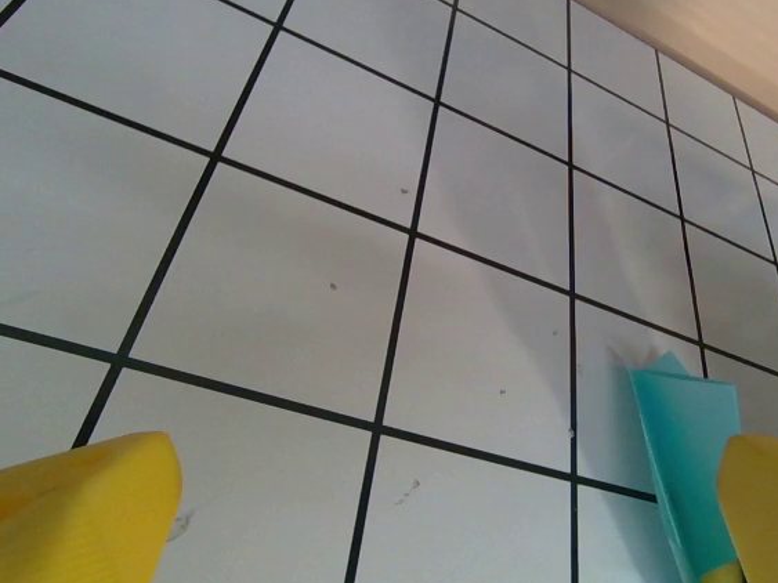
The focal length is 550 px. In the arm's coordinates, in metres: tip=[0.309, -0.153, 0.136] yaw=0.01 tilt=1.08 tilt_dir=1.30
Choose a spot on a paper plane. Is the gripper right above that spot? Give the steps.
Paper plane: at (684, 459)
Where the gripper would land: (274, 528)
Error right in the picture ~ 0.187 m
Error up in the picture ~ 0.037 m
Picture right, in the arm's axes = (cos(yaw), sin(yaw)) = (cos(0.01), sin(0.01)) = (1.000, 0.010)
Picture up, in the arm's axes = (-sin(yaw), cos(yaw)) = (-0.010, 1.000)
Move = error right * picture right + error up * picture up = 0.187 * (1.000, 0.010) + 0.037 * (-0.010, 1.000) = (0.187, 0.039) m
New position = tip + move = (0.309, -0.153) + (0.187, 0.039) = (0.496, -0.114) m
Length of the move = sqrt(0.187**2 + 0.039**2) = 0.191 m
Lined up (within 0.02 m)? 0.191 >= 0.02, so no
